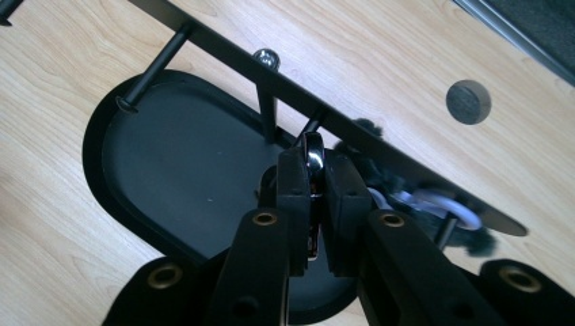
<question>How far from the camera would you say the small dark round disc @ x=468, y=102 is? Use a full sentence.</question>
<answer>From where the picture was taken, the small dark round disc @ x=468, y=102 is about 31.8 centimetres away.</answer>
<question>Find the depth of point x=425, y=90. Use a full sentence.</question>
<answer>As far as I can tell, point x=425, y=90 is 31.7 centimetres from the camera.</answer>
<question>Estimate the distance between the camera and point x=540, y=120. Use a full sentence.</question>
<answer>The estimated depth of point x=540, y=120 from the camera is 31.9 centimetres.</answer>
<question>What's the camera depth reading for the bar @ x=224, y=52? Use a full sentence.</question>
<answer>From where the picture was taken, the bar @ x=224, y=52 is about 11.8 centimetres away.</answer>
<question>Order point x=410, y=147 and the peg @ x=267, y=113 by distance to the camera: which is closest? Use a full sentence.</question>
<answer>Weighing point x=410, y=147 against the peg @ x=267, y=113 for camera distance, the nearer is the peg @ x=267, y=113.</answer>
<question>What depth would a depth sensor at the camera report for point x=463, y=213? Use a full sentence.</question>
<answer>Point x=463, y=213 sits 10.9 centimetres from the camera.</answer>
<question>which one closer to camera, point x=259, y=68 or point x=467, y=182? Use a full sentence.</question>
<answer>For point x=259, y=68 versus point x=467, y=182, closer to the camera is point x=259, y=68.</answer>
<question>Distance of the small dark round disc @ x=468, y=102 relative to the peg @ x=267, y=113? Use a full sentence.</question>
<answer>distance from the peg @ x=267, y=113 to the small dark round disc @ x=468, y=102 is roughly 24.5 centimetres</answer>
